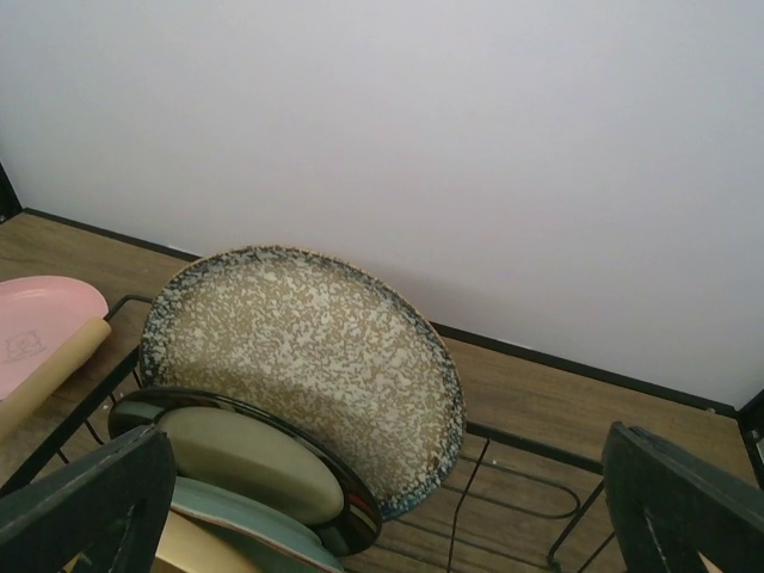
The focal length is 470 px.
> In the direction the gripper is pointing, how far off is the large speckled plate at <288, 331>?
roughly 24 cm
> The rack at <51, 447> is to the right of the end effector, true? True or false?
false
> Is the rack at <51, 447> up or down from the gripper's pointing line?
down
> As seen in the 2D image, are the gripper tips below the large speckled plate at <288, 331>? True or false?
true
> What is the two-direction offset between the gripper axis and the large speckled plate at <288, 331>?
left 8 cm, then down 11 cm
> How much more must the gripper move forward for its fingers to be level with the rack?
roughly 17 cm
